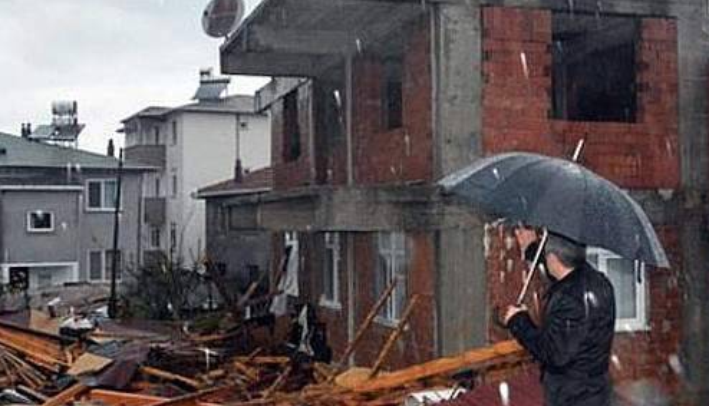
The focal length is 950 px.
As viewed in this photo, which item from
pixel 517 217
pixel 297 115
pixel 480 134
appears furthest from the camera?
pixel 297 115

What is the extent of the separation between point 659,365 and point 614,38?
175 inches

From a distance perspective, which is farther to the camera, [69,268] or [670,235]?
[69,268]

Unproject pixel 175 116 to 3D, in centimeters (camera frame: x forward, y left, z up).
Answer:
(4612, 870, 419)

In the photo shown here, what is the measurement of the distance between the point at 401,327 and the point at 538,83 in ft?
11.8

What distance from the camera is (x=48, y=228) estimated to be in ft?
124

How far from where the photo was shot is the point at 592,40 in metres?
13.6

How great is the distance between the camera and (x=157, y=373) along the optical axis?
42.9 feet

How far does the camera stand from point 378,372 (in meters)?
9.70

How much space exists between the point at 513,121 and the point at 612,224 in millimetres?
6705

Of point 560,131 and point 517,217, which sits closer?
point 517,217

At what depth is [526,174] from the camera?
5.33 m

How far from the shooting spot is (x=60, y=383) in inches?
516

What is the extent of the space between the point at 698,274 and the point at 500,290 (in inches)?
111

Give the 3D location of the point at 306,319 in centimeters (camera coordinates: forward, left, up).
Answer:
(1632, 83, -200)

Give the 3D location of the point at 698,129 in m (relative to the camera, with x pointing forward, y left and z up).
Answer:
(12.52, -4.47, 0.95)

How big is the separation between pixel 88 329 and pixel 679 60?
10.5m

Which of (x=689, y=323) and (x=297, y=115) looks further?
(x=297, y=115)

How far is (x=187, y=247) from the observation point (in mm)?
45039

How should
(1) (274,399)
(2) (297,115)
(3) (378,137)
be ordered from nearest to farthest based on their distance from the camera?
(1) (274,399) < (3) (378,137) < (2) (297,115)

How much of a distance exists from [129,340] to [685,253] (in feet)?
29.0

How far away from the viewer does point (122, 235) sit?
139 feet

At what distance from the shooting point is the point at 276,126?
21857mm
